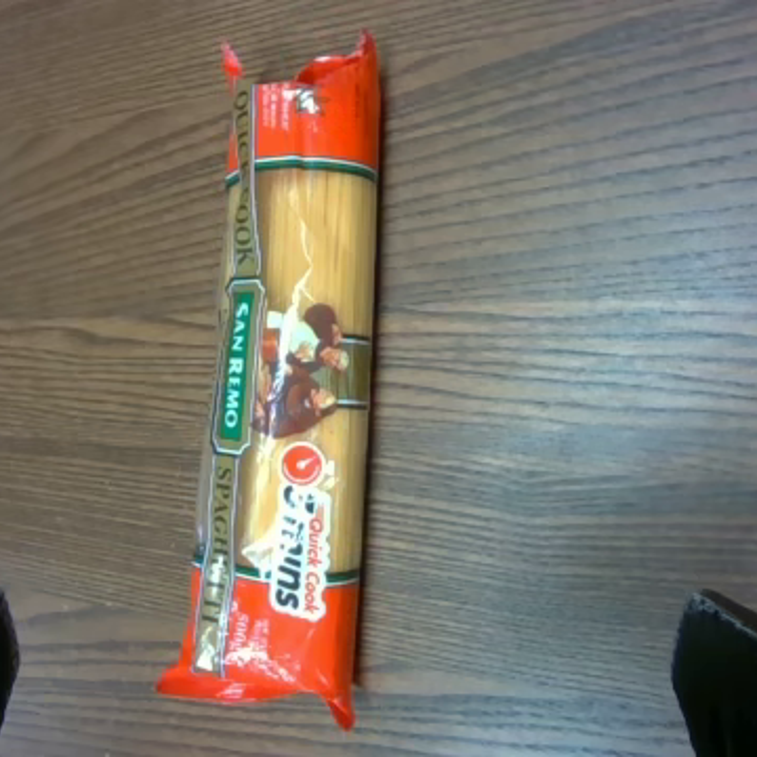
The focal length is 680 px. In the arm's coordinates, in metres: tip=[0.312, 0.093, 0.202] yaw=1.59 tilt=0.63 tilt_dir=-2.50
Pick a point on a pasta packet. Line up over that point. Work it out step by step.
Pasta packet: pixel (287, 400)
Going straight down, the gripper lands at: (540, 488)
Offset right in the image: about -0.101 m
Offset up in the image: about 0.038 m
Image right, in the arm's axes = (cos(yaw), sin(yaw)) = (cos(1.59), sin(1.59)) = (-0.019, 1.000)
Image up, in the arm's axes = (-sin(yaw), cos(yaw)) = (-1.000, -0.019)
Move = offset right * image right + offset up * image up = -0.101 * (-0.019, 1.000) + 0.038 * (-1.000, -0.019) = (-0.036, -0.102) m
Target = tip + move = (0.312, 0.093) + (-0.036, -0.102) = (0.276, -0.009) m
Distance to move = sqrt((-0.036)^2 + (-0.102)^2) = 0.108 m
Lined up before the move (within 0.02 m)? 0.108 >= 0.02, so no
